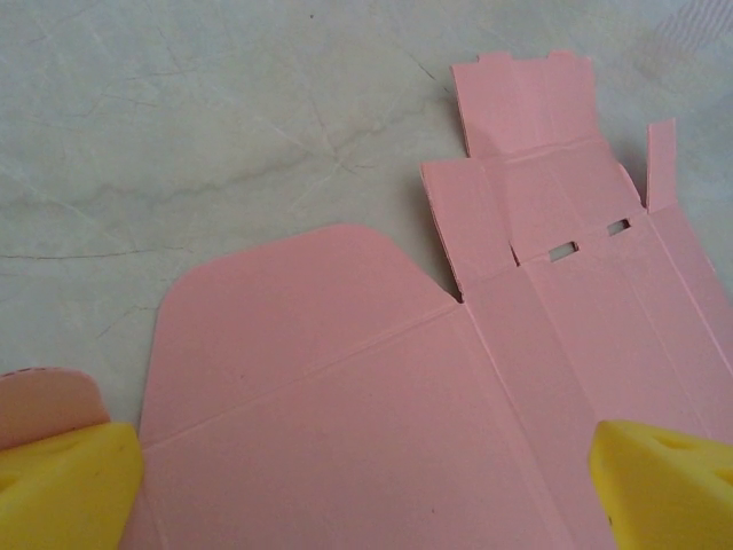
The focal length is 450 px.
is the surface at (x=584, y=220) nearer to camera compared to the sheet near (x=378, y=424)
no
